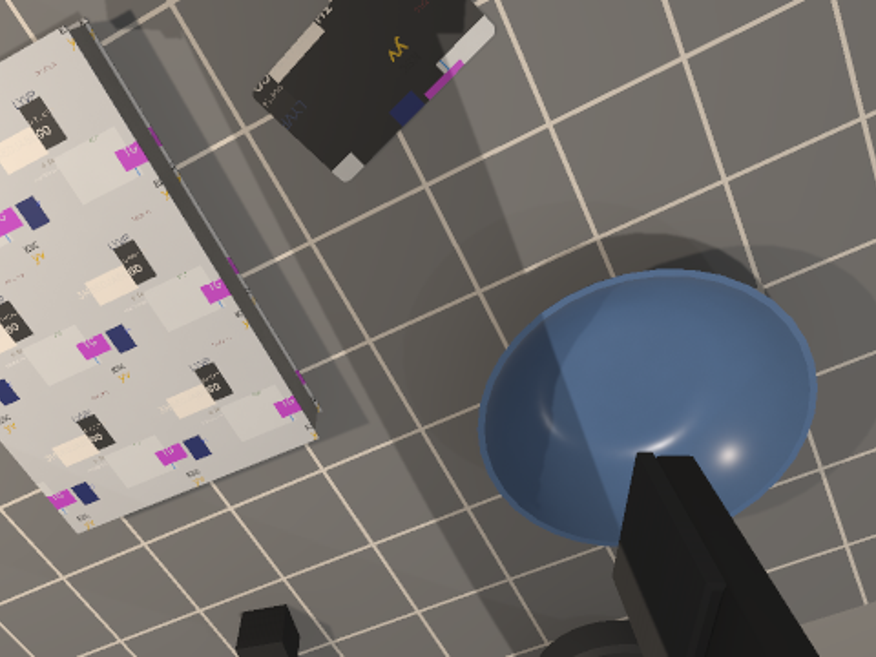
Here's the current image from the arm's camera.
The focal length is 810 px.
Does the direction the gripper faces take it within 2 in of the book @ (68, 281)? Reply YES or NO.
NO
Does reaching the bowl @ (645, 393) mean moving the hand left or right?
right
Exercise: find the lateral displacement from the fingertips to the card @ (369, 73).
right: 1.5 cm
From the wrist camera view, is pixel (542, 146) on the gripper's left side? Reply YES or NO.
NO
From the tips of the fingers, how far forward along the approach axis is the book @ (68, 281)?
24.3 cm
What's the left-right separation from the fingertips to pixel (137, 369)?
left: 8.7 cm
